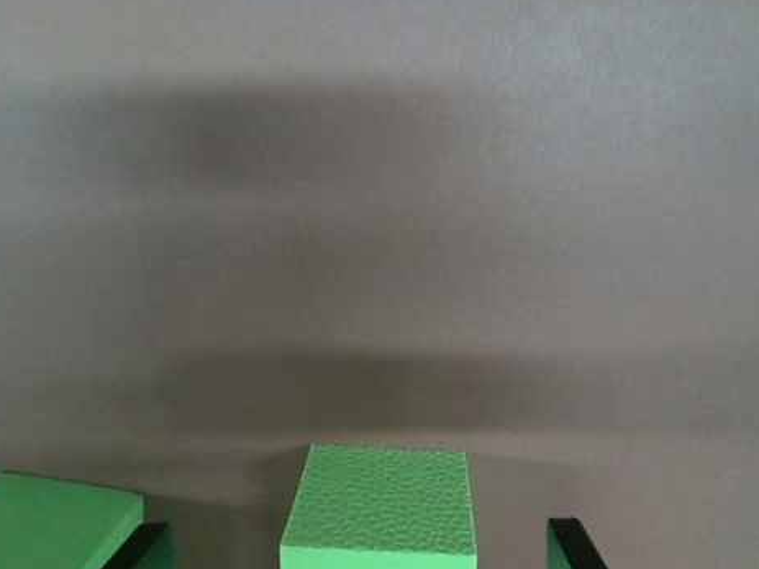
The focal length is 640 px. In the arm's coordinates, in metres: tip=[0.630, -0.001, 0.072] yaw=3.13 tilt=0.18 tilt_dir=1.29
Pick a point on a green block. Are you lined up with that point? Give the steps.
Green block: pixel (379, 537)
Where the gripper would land: (382, 395)
Error right in the image ≈ 0.001 m
Error up in the image ≈ -0.026 m
Image right, in the arm's axes = (cos(yaw), sin(yaw)) = (cos(3.13), sin(3.13)) = (-1.000, 0.012)
Image up, in the arm's axes = (-sin(yaw), cos(yaw)) = (-0.012, -1.000)
Move = error right * image right + error up * image up = 0.001 * (-1.000, 0.012) + (-0.026) * (-0.012, -1.000) = (-0.001, 0.026) m
Target = tip + move = (0.630, -0.001) + (-0.001, 0.026) = (0.629, 0.025) m
Length of the move = sqrt((-0.001)^2 + 0.026^2) = 0.026 m
Lined up (within 0.02 m)? 0.026 >= 0.02, so no
